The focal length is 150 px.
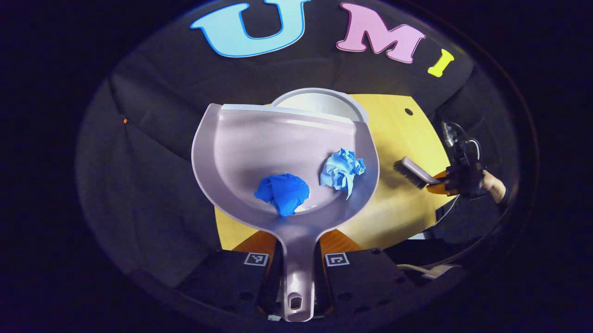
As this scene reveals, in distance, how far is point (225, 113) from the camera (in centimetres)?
14.3

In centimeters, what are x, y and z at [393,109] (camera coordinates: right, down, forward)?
(34.8, -24.3, 40.8)

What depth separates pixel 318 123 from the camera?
0.165 metres

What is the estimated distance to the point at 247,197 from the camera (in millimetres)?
139

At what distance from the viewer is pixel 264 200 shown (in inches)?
5.47

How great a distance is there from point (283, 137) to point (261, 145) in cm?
2.7

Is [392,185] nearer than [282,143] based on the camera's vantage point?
No

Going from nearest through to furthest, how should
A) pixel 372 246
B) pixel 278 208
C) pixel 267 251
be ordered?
pixel 267 251 < pixel 278 208 < pixel 372 246

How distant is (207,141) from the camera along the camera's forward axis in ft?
0.428

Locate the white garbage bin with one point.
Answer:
[319,103]

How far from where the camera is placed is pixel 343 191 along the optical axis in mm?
156

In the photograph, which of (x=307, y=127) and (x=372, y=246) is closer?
(x=307, y=127)

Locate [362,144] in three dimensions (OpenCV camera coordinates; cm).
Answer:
(8.0, -3.3, 16.4)

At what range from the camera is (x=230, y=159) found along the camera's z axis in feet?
0.471

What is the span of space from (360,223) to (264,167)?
0.294m

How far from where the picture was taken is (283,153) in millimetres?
155

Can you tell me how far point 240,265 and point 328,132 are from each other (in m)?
0.168
